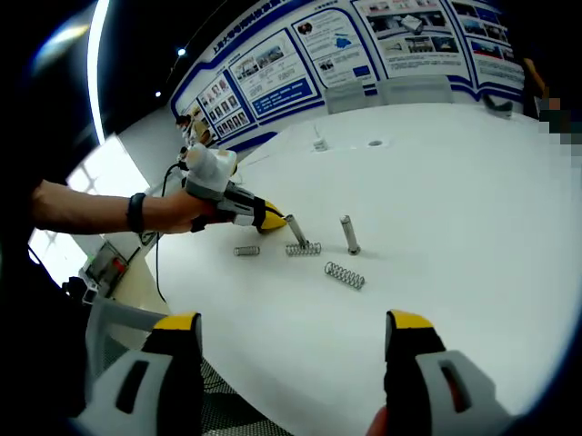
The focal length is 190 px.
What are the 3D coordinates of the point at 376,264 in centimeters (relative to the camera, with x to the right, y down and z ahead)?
(9.8, 4.8, 21.3)

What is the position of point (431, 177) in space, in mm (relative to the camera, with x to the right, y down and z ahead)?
(249, -86, 276)

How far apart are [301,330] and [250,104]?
306.7 centimetres

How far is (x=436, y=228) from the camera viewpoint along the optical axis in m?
0.20

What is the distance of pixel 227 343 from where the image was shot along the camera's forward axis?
0.21 metres

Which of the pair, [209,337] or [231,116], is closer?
[209,337]

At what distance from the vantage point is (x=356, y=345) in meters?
0.15

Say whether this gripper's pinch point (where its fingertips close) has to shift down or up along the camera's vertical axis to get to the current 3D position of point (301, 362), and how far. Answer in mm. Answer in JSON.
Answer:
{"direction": "down", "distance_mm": 80}

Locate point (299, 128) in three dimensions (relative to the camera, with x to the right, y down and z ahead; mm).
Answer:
(30, -544, 983)

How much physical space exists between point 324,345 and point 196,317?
133 millimetres

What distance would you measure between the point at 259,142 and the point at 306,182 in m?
2.91

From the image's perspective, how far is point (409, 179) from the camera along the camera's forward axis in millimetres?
298

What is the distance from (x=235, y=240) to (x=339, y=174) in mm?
265

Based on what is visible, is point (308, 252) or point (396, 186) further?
point (396, 186)

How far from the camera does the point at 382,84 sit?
0.73 m

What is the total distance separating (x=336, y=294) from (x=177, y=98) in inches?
189.35

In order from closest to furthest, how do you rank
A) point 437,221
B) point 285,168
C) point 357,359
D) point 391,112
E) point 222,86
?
point 357,359, point 437,221, point 285,168, point 391,112, point 222,86

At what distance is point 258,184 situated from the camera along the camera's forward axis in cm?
55.9

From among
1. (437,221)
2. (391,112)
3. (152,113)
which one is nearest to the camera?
(437,221)

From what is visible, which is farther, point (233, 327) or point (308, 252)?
point (308, 252)

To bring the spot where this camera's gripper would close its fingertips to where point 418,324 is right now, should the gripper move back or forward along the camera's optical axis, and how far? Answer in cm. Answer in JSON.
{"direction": "back", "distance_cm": 4.5}

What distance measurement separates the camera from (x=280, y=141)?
0.92 meters

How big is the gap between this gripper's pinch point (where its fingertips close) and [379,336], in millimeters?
94

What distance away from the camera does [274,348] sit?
18.3cm

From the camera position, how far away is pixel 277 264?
0.28 metres

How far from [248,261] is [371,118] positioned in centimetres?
74.5

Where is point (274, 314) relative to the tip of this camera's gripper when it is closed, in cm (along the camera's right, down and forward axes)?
(-2.9, 5.0, 9.2)
